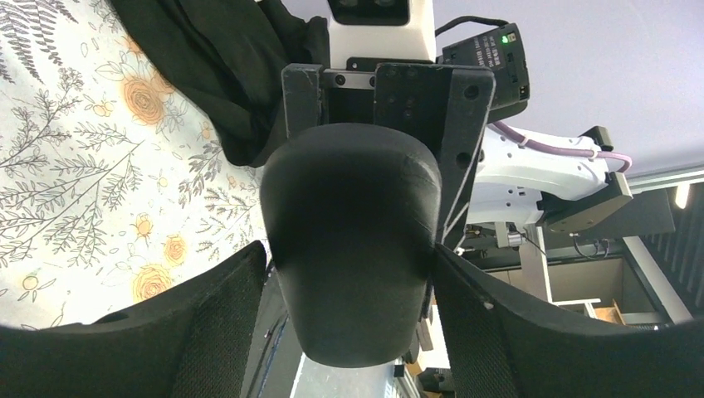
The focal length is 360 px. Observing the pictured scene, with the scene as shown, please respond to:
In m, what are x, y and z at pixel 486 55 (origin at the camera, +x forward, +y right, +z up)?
(0.244, 0.091, 0.101)

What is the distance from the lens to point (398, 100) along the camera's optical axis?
0.617ft

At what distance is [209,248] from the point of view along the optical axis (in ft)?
1.218

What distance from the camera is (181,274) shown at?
13.03 inches

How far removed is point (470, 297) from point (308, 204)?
55 mm

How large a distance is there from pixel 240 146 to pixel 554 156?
358 millimetres

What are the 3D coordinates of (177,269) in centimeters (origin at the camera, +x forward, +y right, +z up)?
(32.8, -16.3, -6.2)

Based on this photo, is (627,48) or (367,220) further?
(627,48)

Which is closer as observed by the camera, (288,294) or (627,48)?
(288,294)

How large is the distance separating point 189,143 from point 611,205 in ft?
1.571

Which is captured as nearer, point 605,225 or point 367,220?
point 367,220

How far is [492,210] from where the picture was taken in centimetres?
48.2

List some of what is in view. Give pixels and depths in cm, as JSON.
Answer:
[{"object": "case", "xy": [349, 166], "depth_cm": 10.6}]

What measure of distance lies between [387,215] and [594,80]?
735 millimetres

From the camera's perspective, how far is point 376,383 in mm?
724

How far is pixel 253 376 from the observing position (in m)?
0.392

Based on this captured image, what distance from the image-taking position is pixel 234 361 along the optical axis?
0.110 m

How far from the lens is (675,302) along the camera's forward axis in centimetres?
368.7
